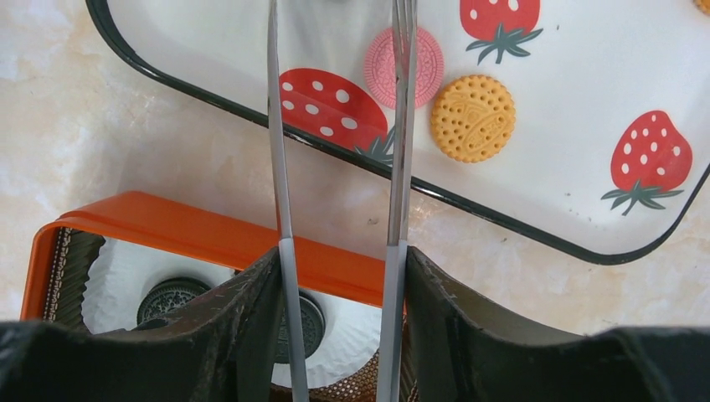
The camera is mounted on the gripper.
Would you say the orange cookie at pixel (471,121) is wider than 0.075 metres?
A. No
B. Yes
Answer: A
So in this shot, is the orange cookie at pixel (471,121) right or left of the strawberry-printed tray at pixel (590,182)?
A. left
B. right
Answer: A
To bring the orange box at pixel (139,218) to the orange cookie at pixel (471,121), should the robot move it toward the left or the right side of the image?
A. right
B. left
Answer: A
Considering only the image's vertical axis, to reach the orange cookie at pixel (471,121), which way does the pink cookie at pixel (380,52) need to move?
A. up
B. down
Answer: B
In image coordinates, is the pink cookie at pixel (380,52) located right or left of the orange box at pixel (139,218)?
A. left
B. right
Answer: B
